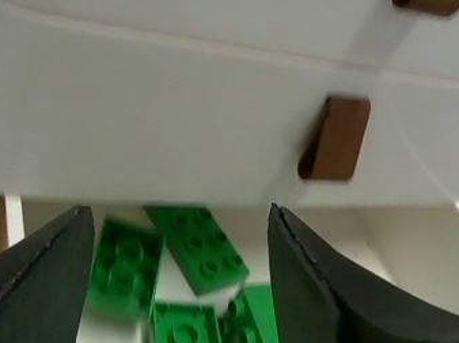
<question>Does a forward move of 110 millimetres leave the gripper's fingertips short of the green lego near column 211, row 263? True or false?</question>
<answer>False</answer>
<question>Considering the location of the block near column 247, row 324, what displacement along the camera's left/right, up/down and forward/back would the green lego near column 211, row 263 need to reach it?</question>
<answer>Right: 16 millimetres, down: 20 millimetres, back: 37 millimetres</answer>
